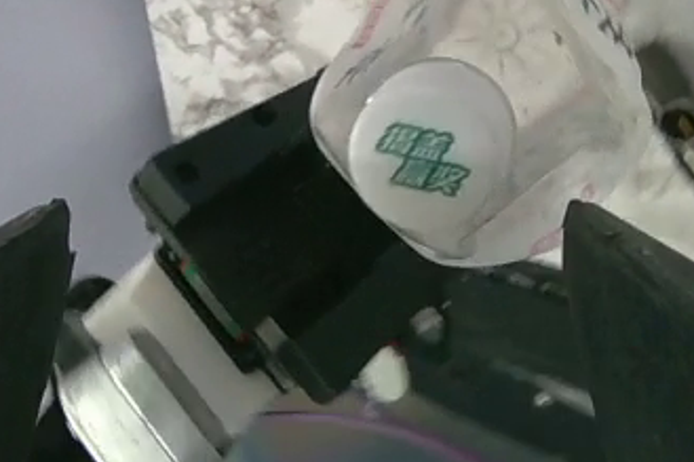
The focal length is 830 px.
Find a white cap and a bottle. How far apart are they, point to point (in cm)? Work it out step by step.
White cap: at (433, 136), depth ≈ 15.5 cm
Bottle: at (479, 104), depth ≈ 15.5 cm
Gap across the image ≈ 1.1 cm
Depth gap = 15.5 - 15.5 = 0.0 cm
Distance = sqrt(gap across the image^2 + depth gap^2) = sqrt(1.1^2 + 0.0^2) = 1.1 cm
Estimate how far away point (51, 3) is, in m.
0.778
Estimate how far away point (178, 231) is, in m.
0.254
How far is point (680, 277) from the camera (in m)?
0.104
